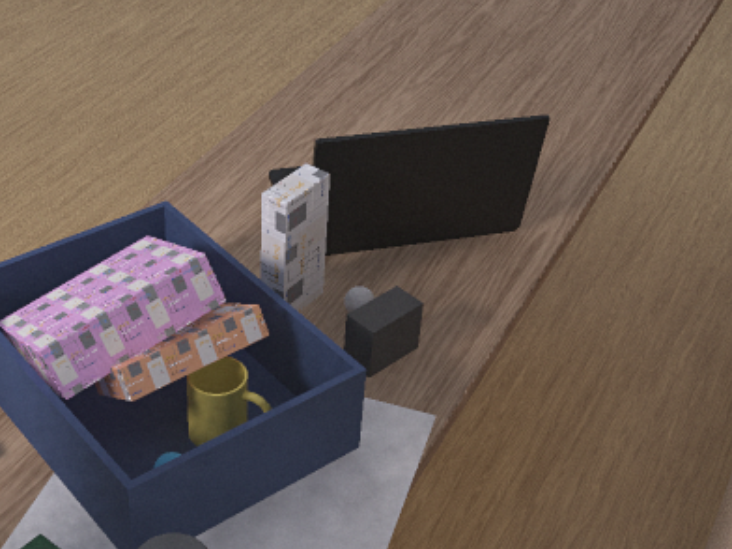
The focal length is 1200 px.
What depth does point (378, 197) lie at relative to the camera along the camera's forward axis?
5.281ft

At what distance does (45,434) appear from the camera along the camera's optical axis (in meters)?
1.279

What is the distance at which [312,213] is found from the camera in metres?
1.487

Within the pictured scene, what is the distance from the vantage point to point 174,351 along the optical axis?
127.5 cm

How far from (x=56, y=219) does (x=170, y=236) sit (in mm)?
1298

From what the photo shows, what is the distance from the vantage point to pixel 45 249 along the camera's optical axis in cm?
143.2

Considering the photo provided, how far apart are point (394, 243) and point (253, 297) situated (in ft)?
1.064

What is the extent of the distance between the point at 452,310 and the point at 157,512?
550 millimetres

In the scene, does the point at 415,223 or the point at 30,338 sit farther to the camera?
the point at 415,223

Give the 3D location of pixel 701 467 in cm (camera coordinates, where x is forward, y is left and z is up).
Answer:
(225.1, -62.7, -36.2)

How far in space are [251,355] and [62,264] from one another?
0.845 ft

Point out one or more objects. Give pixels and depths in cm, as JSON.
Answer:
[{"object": "box", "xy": [185, 351], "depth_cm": 128.3}]

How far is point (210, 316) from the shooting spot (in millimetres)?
1354

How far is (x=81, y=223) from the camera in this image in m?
2.743

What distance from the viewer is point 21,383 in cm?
128.2

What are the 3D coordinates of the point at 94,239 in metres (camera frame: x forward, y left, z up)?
(1.472, 0.336, 0.043)
